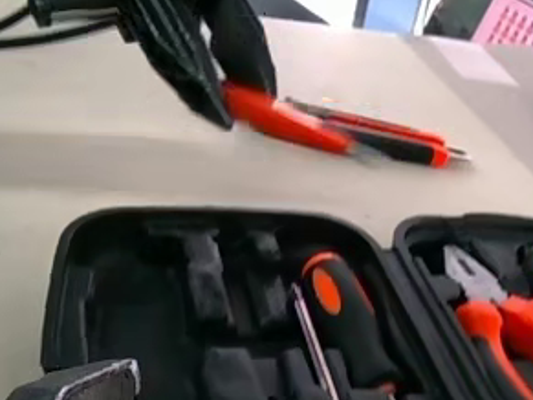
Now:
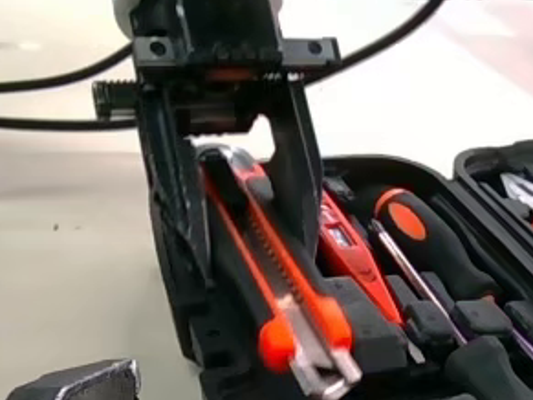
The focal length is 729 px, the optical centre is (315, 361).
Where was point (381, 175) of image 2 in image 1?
[318, 234]
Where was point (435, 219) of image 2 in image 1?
[356, 291]
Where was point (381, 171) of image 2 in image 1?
[319, 230]
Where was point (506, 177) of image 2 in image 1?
[449, 249]
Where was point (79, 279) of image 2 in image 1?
out of view
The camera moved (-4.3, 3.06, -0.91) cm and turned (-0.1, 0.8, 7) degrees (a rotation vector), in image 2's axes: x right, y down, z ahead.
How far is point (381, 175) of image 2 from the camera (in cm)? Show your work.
In image 1: (318, 234)
Lens distortion: small
With the camera's turn undone = (318, 234) rotated by (0.1, -0.8, -7) degrees = (292, 234)
Shift in x = 292 − 381 = -89 px
Pixels from centre = 292 − 315 = -23 px
Depth = (focal length × move right − pixels from centre × move ahead) / shift = (729 × (-4.3) − (-23) × (-0.91)) / (-89) = (-3134.7 − 20.93) / (-89) = -3155.63 / (-89) = 35.5 cm
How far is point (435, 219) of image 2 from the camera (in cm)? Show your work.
In image 1: (356, 291)
Lens distortion: small
With the camera's turn undone = (356, 291) rotated by (0.1, -0.8, -7) degrees = (337, 286)
Shift in x = 337 − 435 = -98 px
Pixels from centre = 337 − 315 = 22 px
Depth = (focal length × move right − pixels from centre × move ahead) / shift = (729 × (-4.3) − 22 × (-0.91)) / (-98) = (-3134.7 − (-20.02)) / (-98) = -3114.68 / (-98) = 31.8 cm
